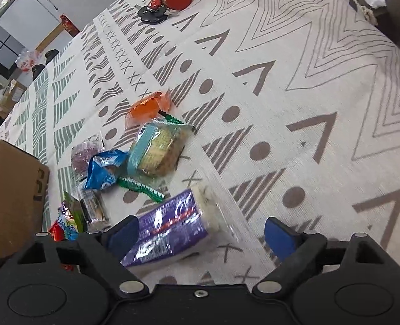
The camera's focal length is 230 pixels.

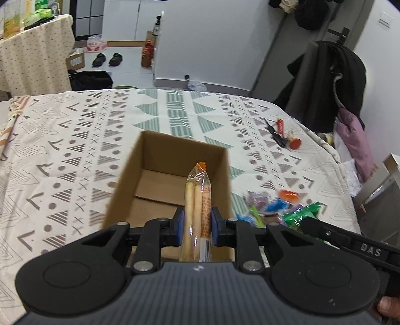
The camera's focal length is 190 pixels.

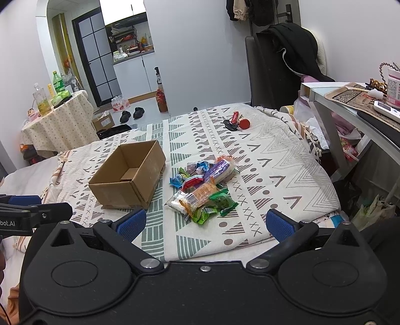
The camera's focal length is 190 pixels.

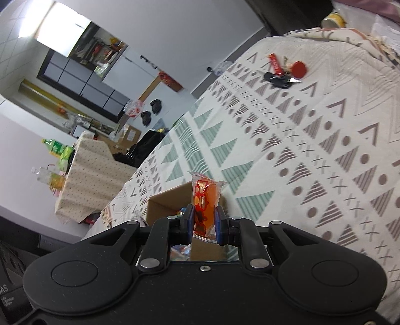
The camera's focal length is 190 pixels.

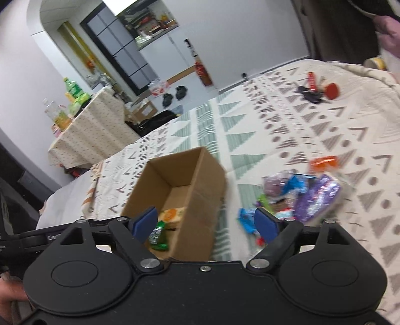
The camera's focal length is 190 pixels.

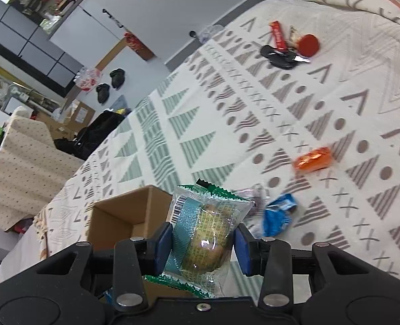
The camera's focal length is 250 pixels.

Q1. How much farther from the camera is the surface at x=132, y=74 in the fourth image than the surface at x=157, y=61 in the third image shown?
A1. 0.748 metres.

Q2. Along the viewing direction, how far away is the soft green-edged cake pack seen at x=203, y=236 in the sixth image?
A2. 0.130 metres.

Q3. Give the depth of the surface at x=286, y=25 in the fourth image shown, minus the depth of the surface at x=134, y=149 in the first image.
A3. 0.224 metres.

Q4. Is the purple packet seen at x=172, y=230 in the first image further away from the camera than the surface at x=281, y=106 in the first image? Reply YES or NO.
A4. NO.

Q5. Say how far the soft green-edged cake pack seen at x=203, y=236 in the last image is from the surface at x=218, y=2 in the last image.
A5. 1.583 metres.

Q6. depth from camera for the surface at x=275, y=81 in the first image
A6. 0.197 metres.

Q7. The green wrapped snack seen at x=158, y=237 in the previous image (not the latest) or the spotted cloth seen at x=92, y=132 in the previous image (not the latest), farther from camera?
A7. The spotted cloth.

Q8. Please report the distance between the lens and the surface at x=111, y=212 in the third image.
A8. 0.464 metres.

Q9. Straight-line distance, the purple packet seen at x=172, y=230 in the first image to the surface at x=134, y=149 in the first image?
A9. 0.103 metres.

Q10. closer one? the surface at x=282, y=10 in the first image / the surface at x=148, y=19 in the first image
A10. The surface at x=282, y=10 in the first image.

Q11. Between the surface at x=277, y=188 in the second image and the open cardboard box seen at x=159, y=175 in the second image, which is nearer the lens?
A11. The open cardboard box seen at x=159, y=175 in the second image.

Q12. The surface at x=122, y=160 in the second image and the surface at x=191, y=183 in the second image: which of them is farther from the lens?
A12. The surface at x=122, y=160 in the second image.

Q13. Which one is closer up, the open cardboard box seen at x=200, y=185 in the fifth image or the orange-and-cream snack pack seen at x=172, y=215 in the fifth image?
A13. The open cardboard box.

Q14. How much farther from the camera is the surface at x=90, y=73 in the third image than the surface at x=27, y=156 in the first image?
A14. 2.414 metres.

